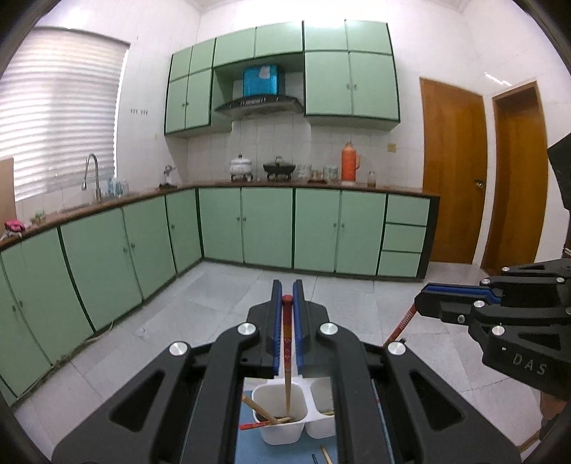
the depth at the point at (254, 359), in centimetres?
7
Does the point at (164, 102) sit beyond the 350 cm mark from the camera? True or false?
False.
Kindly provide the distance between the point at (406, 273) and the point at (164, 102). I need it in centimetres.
296
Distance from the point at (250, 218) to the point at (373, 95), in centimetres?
148
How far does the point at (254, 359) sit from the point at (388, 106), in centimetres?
189
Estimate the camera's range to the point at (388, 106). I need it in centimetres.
140
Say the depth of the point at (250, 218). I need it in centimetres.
187
